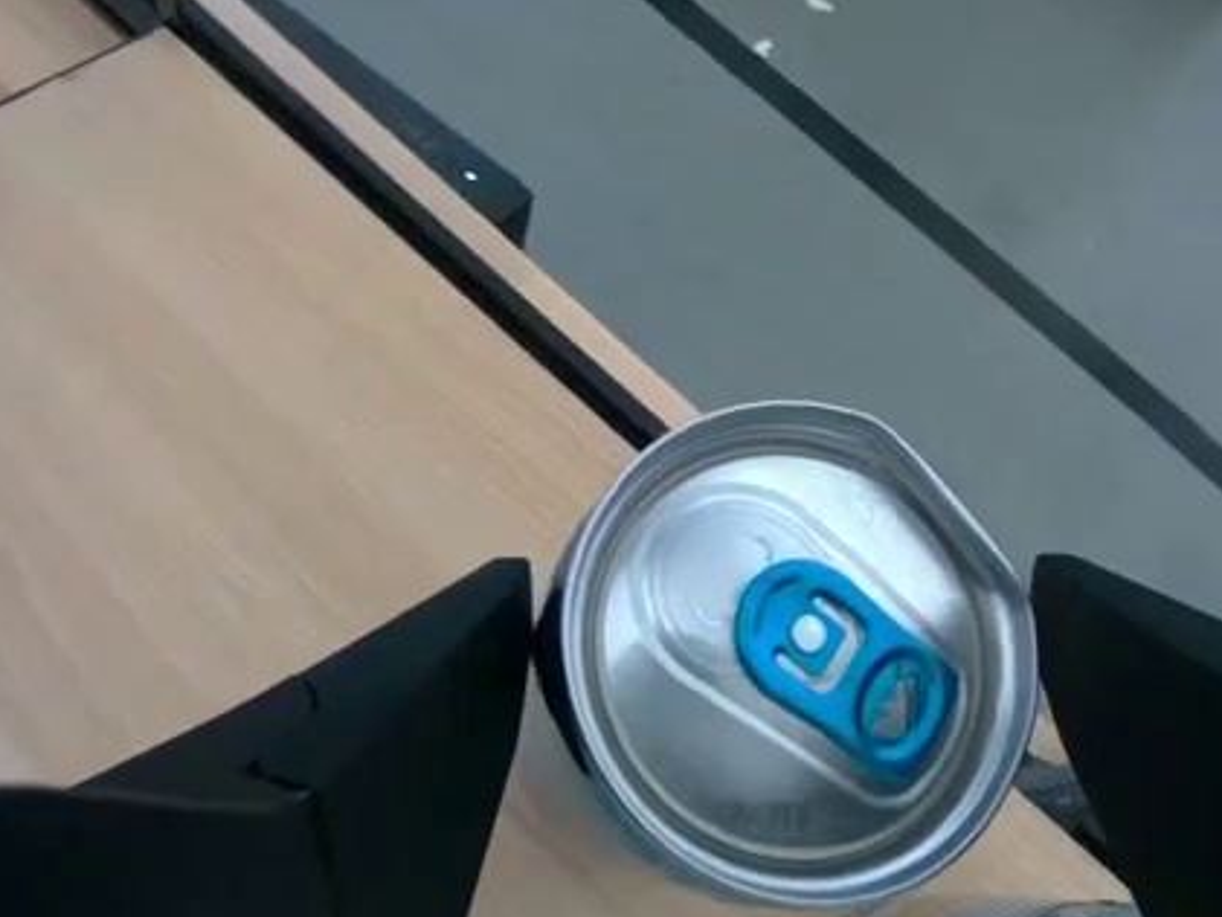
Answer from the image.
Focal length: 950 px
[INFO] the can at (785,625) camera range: 10.7 cm
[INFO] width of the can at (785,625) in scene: 5.6 cm
